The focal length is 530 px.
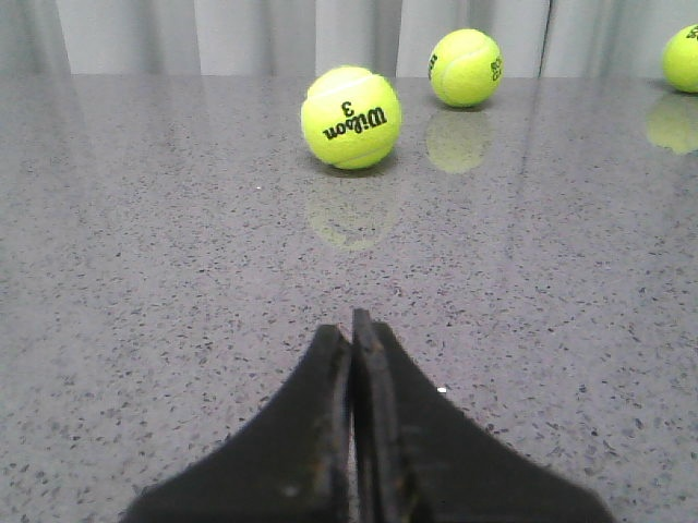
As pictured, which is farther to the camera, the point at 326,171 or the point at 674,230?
the point at 326,171

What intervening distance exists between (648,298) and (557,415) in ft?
0.305

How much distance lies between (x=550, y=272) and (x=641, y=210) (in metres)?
0.100

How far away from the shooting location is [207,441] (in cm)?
17.6

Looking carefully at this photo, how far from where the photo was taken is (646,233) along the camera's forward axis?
29.4cm

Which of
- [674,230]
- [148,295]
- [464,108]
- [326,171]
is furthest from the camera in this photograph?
[464,108]

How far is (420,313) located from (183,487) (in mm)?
179

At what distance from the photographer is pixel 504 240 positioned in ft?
0.952

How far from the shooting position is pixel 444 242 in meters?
0.289

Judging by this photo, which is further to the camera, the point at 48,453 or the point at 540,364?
the point at 540,364

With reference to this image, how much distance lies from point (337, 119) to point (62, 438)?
238mm

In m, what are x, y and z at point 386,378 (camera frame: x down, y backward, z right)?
(0.024, -0.092, 0.006)

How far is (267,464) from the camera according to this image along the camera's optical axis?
6.8cm

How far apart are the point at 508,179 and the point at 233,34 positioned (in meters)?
0.403

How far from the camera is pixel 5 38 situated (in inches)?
25.11

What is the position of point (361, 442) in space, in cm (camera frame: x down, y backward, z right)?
(3.9, -10.2, 0.2)

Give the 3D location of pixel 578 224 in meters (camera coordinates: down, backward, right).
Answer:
(-0.007, -0.304, 0.129)

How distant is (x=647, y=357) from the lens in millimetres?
209

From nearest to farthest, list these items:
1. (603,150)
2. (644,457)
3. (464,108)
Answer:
(644,457) → (603,150) → (464,108)

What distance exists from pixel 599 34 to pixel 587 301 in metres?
0.481

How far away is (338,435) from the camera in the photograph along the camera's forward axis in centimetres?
7.9

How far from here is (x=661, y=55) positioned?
610 millimetres

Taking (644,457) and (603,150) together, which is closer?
(644,457)
